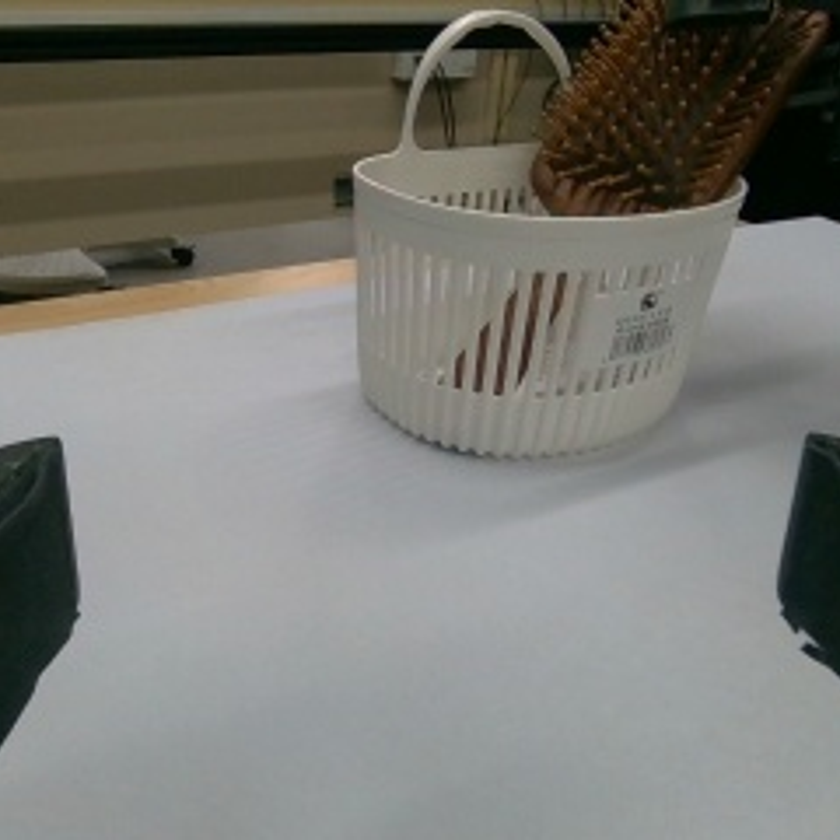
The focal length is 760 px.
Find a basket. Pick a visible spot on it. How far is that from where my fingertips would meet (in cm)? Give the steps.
Where the fingertips would meet: at (409, 470), depth: about 11.4 cm
Basket: at (530, 313), depth: about 26.9 cm
Forward = object depth - fingertip depth = 26.9 - 11.4 = 15.5 cm
Right of the fingertips: about 5.6 cm
Down from the fingertips: about -4.6 cm
Straight-line distance = sqrt(forward^2 + right^2 + down^2) = sqrt(15.5^2 + 5.6^2 + (-4.6)^2) = 17.1 cm
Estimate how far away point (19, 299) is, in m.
1.857
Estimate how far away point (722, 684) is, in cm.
21.3
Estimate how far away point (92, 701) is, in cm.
20.4
